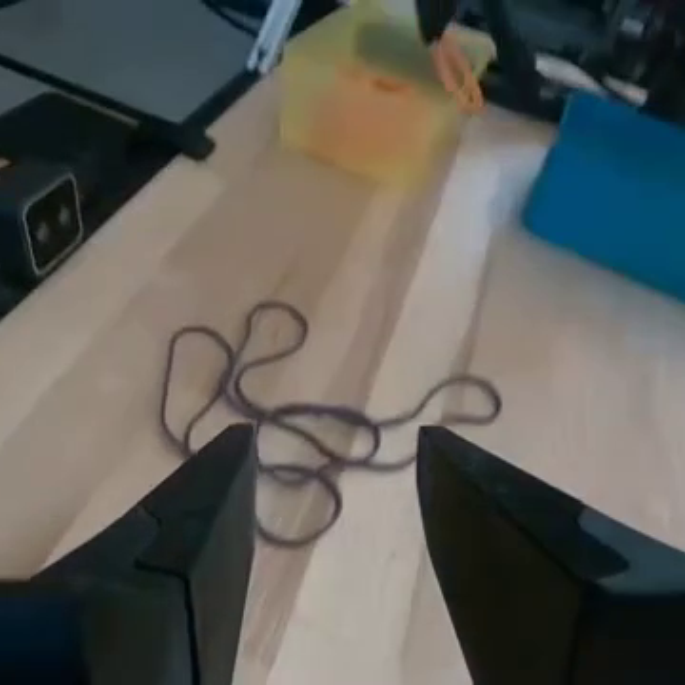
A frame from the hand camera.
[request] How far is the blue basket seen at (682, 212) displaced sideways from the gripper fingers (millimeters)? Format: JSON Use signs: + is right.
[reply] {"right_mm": 251}
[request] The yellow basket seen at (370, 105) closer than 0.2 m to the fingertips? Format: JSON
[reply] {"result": false}
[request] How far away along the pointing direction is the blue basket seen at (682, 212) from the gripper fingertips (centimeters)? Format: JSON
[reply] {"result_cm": 30.7}
